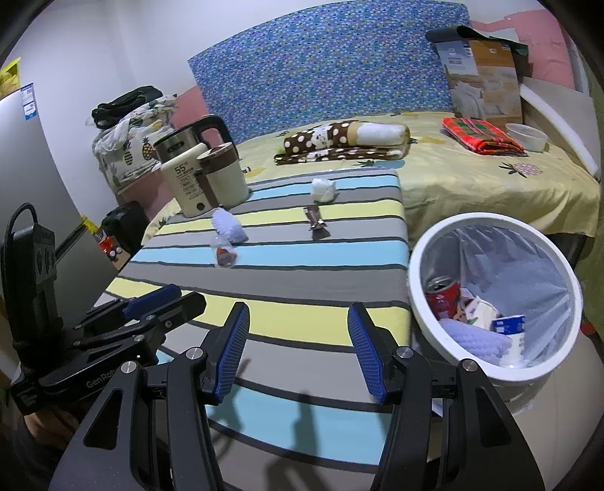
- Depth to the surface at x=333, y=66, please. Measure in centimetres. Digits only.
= 105.9
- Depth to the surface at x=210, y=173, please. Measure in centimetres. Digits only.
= 44.7
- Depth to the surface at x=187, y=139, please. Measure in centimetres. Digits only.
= 45.5
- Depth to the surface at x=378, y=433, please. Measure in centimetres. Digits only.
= 12.4
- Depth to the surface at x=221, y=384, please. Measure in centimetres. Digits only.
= 6.7
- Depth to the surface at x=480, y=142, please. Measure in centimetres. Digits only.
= 52.8
